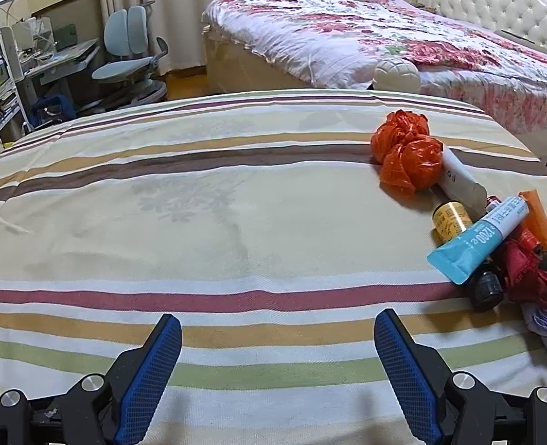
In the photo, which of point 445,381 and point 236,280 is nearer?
point 445,381

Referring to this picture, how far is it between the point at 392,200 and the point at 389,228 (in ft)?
0.104

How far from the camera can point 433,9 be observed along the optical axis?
2.014 meters

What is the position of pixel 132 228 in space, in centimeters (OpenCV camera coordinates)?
(-9.9, 0.3, 20.6)

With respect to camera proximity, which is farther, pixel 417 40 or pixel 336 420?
pixel 417 40

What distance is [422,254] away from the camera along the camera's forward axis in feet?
0.580

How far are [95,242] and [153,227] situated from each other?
4.4 centimetres

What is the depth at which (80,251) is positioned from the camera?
0.627 ft

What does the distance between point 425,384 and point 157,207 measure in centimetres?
20.4

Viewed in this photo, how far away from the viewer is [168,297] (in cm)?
16.2

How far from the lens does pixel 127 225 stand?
0.208 m

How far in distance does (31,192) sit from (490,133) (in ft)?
1.714

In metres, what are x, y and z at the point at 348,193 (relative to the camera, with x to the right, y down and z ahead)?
(0.053, -0.021, 0.222)

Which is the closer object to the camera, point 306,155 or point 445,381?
point 445,381

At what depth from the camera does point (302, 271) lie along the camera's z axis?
173mm

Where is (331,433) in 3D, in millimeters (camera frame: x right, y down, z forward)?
(24, 86, 107)

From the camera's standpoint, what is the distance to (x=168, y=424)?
111 millimetres

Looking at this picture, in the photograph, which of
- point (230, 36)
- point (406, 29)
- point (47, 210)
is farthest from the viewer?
point (230, 36)

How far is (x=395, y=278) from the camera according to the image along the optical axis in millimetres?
165

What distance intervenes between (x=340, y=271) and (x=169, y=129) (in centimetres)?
25.1

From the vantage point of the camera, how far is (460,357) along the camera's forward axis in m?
0.126

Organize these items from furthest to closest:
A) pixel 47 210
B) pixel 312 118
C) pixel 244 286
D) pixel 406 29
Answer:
pixel 406 29 → pixel 312 118 → pixel 47 210 → pixel 244 286

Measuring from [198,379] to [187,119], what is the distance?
0.292 m
